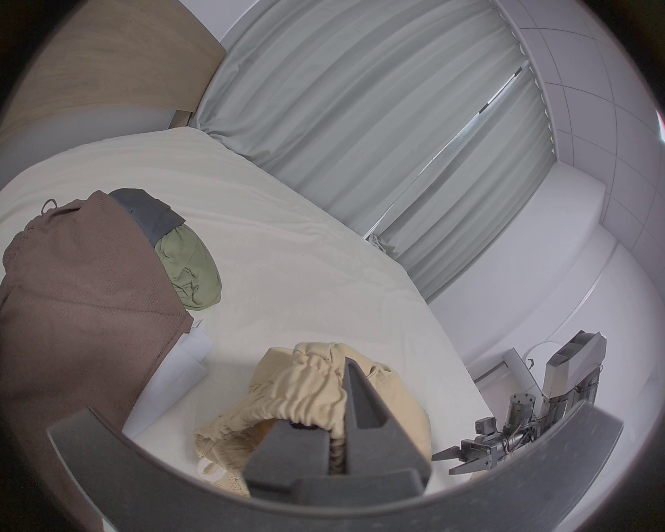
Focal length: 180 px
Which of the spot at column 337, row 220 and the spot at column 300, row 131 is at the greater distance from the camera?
spot at column 337, row 220
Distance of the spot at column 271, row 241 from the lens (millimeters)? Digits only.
473
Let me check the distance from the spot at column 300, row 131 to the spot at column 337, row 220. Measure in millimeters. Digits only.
623
